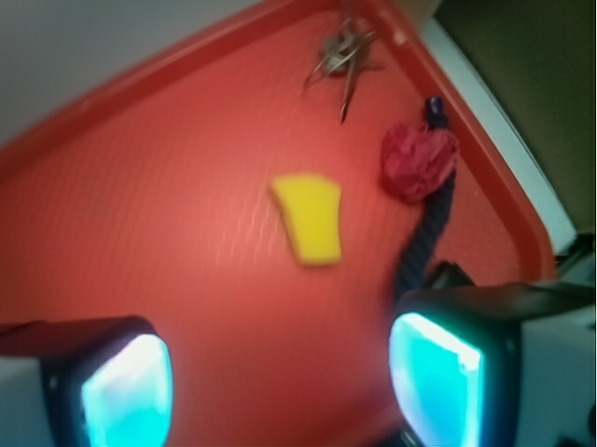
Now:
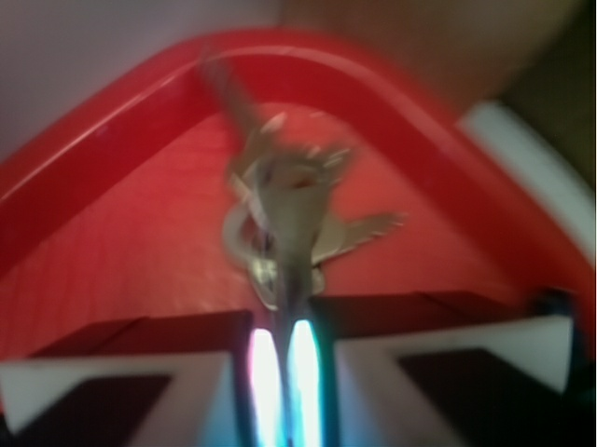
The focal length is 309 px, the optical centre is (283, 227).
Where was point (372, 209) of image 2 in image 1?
[373, 60]
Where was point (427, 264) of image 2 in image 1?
[389, 84]
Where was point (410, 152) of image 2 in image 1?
[393, 40]
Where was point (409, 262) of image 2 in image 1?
[382, 82]
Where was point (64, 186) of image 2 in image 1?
[264, 25]
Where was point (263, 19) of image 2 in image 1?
out of view
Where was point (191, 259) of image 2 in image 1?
[302, 61]
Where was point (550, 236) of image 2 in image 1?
[437, 77]
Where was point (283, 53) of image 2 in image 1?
out of view
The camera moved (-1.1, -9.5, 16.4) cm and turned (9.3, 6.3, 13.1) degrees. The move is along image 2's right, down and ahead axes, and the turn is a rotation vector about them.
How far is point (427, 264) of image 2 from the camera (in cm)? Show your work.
Same point in image 1: (389, 84)
Lens distortion: small
Corrected for the turn = (389, 84) rotated by (-9.3, -6.3, -13.1) degrees = (321, 129)
Parallax in y = 129 − 264 = -135 px
Pixels from centre = 129 − 227 = -98 px
Depth = (focal length × move down − pixels from centre × move ahead) ÷ parallax = (309 × (-9.5) − (-98) × 16.4) ÷ (-135) = (-2935.5 − (-1607.2)) ÷ (-135) = -1328.3 ÷ (-135) = 9.8 cm
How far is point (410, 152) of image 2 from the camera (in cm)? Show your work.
Same point in image 1: (393, 40)
Lens distortion: too large to triangulate
Estimated depth ≈ 9.3 cm
